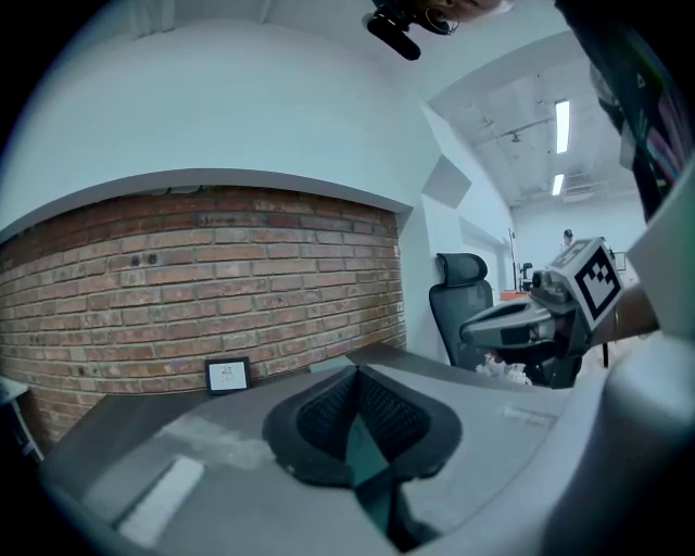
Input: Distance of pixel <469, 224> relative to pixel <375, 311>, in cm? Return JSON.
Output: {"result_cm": 106.2}
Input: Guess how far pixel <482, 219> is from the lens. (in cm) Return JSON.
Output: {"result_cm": 121.5}
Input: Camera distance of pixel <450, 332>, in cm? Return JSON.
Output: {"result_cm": 59.7}
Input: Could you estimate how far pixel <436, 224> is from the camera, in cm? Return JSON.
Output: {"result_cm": 74.6}
